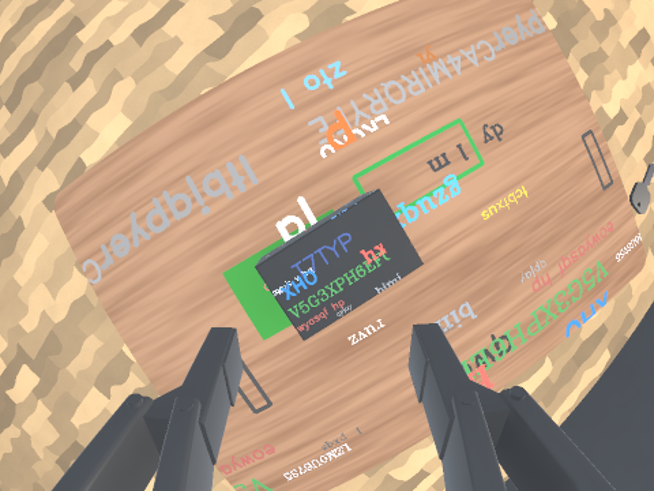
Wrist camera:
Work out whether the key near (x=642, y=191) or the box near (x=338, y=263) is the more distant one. key
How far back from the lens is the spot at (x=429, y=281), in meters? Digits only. 0.239
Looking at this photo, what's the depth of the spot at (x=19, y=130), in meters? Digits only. 0.209
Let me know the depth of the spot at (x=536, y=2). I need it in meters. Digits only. 0.236
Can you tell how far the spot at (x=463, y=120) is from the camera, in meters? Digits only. 0.234
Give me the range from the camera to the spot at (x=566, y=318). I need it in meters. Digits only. 0.251
